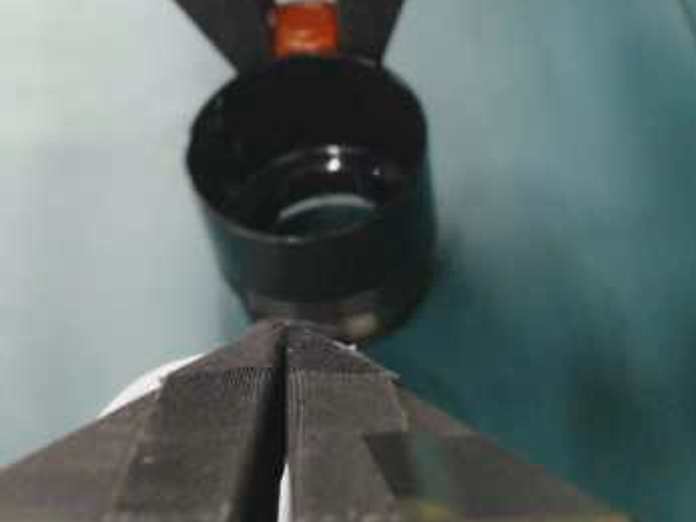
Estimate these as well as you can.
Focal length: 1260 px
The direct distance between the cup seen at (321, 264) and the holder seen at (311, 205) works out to eight centimetres.
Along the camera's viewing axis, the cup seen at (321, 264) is thirty-four centimetres out.
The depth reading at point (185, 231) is forty-four centimetres.
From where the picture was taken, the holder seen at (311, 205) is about forty-two centimetres away.
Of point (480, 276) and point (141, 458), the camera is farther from point (480, 276).
